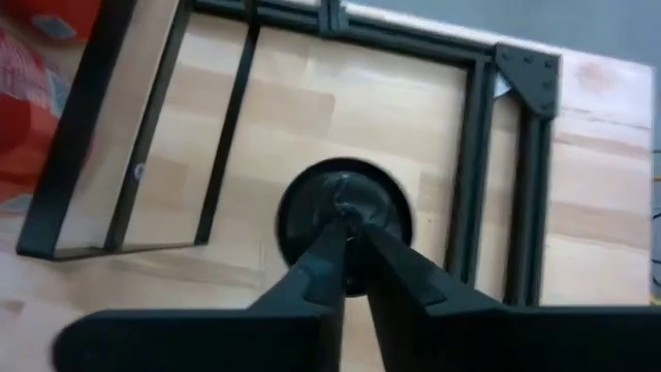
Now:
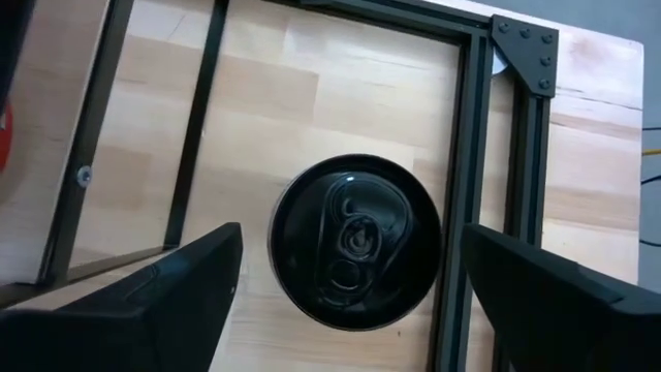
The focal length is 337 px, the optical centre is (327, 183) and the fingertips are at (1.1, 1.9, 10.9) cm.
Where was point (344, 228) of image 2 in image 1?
[334, 216]
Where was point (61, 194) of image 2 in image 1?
[124, 184]
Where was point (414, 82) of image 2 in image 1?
[422, 102]
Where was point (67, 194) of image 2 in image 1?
[127, 184]
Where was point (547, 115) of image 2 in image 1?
[550, 134]
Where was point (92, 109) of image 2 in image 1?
[151, 121]
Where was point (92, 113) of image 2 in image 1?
[151, 124]
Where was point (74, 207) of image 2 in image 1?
[130, 194]
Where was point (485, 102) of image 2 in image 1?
[488, 122]
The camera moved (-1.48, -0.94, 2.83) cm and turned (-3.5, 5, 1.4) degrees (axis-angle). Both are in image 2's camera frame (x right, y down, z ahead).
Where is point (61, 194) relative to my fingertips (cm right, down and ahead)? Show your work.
In image 1: (124, 184)
Lens distortion: small
With the camera's turn undone = (124, 184) rotated by (3.5, -5, -1.4) degrees = (81, 168)
Parallax in y = 168 − 194 = -26 px
Pixels from centre = 168 − 183 = -15 px
Depth = (focal length × move down − pixels from centre × move ahead) / parallax = (337 × (-0.94) − (-15) × 2.83) / (-26) = (-316.78 − (-42.45)) / (-26) = -274.33 / (-26) = 10.6 cm
Right of the camera = (x − centre x) × depth / focal length = (61 − 327) × 10.6 / 337 = -8.4 cm
Down from the camera = (y − centre y) × depth / focal length = (194 − 183) × 10.6 / 337 = 0.3 cm
From the fingertips = (right, down, depth) − fingertips = (-8.4, 0.3, 10.6) − (1.1, 1.9, 10.9) = (-9.5, -1.6, -0.3) cm
If I closed now, would that point be between the fingertips? no
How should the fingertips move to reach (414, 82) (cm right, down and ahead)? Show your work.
In image 1: (422, 102)
Lens distortion: small
With the camera's turn undone = (422, 102) rotated by (3.5, -5, -1.4) degrees = (390, 80)
Parallax in x = 390 − 414 = -24 px
Pixels from centre = 390 − 327 = 63 px
Depth = (focal length × move right − pixels from centre × move ahead) / parallax = (337 × (-1.48) − 63 × 2.83) / (-24) = (-498.76 − 178.29) / (-24) = -677.05 / (-24) = 28.2 cm
Right of the camera = (x − centre x) × depth / focal length = (414 − 327) × 28.2 / 337 = 7.3 cm
Down from the camera = (y − centre y) × depth / focal length = (82 − 183) × 28.2 / 337 = -8.5 cm
From the fingertips = (right, down, depth) − fingertips = (7.3, -8.5, 28.2) − (1.1, 1.9, 10.9) = (6.2, -10.4, 17.3) cm
If I closed now, would that point be between the fingertips? no
